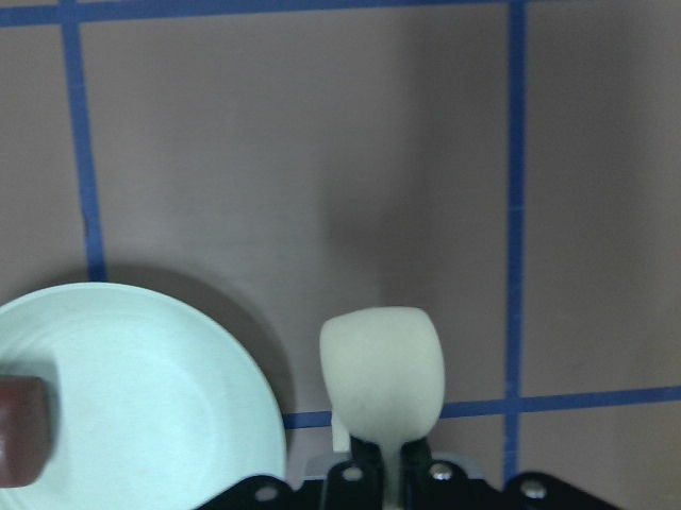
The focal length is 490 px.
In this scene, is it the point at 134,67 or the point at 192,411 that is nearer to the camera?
the point at 134,67

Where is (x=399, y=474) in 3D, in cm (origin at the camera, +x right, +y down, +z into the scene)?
(1.4, 5.8, 13.0)

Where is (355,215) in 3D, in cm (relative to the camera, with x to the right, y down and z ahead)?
(0.6, -2.2, 28.4)

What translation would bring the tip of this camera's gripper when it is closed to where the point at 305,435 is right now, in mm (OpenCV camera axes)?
(-36, 53, 142)

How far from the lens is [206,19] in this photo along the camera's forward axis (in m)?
0.265

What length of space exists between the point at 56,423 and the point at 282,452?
137 millimetres

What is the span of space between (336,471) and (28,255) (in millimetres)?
249

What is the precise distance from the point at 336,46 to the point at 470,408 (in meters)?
0.228

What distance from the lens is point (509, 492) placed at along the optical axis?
107mm

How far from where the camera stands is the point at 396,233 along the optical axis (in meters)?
0.286

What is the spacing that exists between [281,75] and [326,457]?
0.690 feet

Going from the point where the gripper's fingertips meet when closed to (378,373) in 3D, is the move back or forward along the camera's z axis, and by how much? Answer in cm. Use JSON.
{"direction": "back", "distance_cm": 3.2}

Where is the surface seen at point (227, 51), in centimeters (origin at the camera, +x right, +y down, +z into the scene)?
(-6.4, -11.0, 26.8)

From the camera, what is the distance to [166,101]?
27.1 centimetres

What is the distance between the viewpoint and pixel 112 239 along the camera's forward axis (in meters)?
0.280

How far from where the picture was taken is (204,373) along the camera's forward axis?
0.288m

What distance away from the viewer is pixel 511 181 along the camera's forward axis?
0.932 feet

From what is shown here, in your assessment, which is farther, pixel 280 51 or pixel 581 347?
pixel 581 347

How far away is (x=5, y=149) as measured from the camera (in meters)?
0.271

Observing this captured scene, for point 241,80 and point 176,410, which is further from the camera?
point 176,410

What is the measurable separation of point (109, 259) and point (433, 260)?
18.7cm

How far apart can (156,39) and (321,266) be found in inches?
6.02

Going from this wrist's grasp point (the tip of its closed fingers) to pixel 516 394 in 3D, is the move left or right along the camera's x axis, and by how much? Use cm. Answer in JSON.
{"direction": "right", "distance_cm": 9.4}

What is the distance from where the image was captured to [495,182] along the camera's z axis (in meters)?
0.284

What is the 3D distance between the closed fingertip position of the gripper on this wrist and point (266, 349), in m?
0.145
